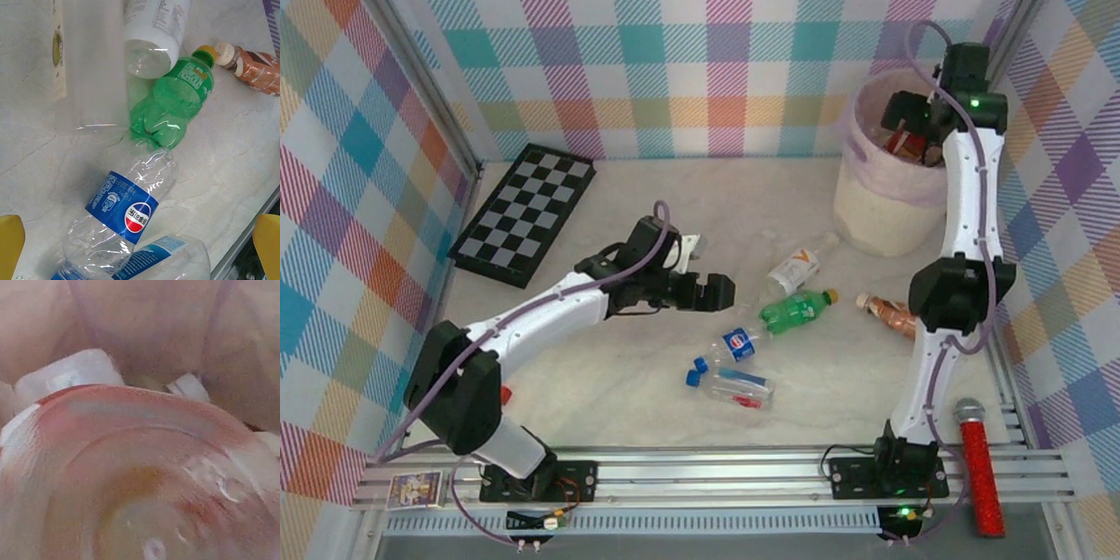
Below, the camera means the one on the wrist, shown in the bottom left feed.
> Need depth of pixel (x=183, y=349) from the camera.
0.298 m.
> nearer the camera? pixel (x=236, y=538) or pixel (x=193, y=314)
Pixel (x=236, y=538).
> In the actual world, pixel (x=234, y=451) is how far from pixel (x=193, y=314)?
0.160 m.
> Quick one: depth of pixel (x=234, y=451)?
0.105 m.
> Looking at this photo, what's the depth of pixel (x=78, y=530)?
0.093 m.
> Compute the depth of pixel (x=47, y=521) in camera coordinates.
0.091 m.
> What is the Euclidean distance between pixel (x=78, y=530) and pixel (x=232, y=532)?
0.032 m.
